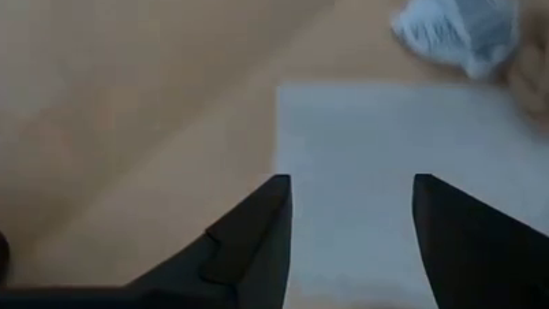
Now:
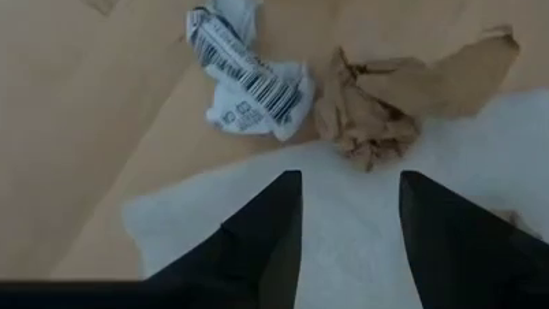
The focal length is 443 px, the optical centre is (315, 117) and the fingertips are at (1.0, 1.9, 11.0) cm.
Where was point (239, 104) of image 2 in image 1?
[439, 22]
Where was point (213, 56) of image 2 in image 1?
out of view
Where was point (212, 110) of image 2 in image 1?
[403, 16]
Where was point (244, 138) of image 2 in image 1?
[426, 60]
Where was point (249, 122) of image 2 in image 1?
[440, 45]
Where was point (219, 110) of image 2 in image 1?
[411, 19]
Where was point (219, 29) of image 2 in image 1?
out of view
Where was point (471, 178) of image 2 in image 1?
out of view
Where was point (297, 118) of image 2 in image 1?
[496, 58]
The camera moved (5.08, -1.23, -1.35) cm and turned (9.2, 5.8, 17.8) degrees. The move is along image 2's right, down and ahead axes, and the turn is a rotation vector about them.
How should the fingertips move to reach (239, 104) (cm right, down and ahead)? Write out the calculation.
Match in image 1: (439, 22)
Lens distortion: small
Without the rotation = (439, 22) rotated by (-9.2, -5.8, -17.8) degrees = (367, 70)
Parallax in x = 367 - 239 = 128 px
Pixels from centre = 367 - 315 = 52 px
Depth = (focal length * move right - pixels from centre * move ahead) / parallax = (443 * 5.08 - 52 * (-1.35)) / 128 = (2250.44 - (-70.2)) / 128 = 2320.64 / 128 = 18.1 cm
Right of the camera = (x - centre x) * depth / focal length = (239 - 315) * 18.1 / 443 = -3.1 cm
Down from the camera = (y - centre y) * depth / focal length = (104 - 117) * 18.1 / 443 = -0.5 cm
From the fingertips = (right, down, depth) - fingertips = (-3.1, -0.5, 18.1) - (1.0, 1.9, 11.0) = (-4.1, -2.4, 7.1) cm
Would the fingertips close on that exact spot? no
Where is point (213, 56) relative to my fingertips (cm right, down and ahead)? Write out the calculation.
Match in image 1: out of view, so can't triangulate
Depth by eye: about 17.0 cm
Right of the camera = (x - centre x) * depth / focal length = (213 - 315) * 17.0 / 443 = -3.9 cm
Down from the camera = (y - centre y) * depth / focal length = (56 - 117) * 17.0 / 443 = -2.3 cm
From the fingertips = (right, down, depth) - fingertips = (-3.9, -2.3, 17.0) - (1.0, 1.9, 11.0) = (-4.9, -4.2, 6.0) cm
Would the fingertips close on that exact spot? no
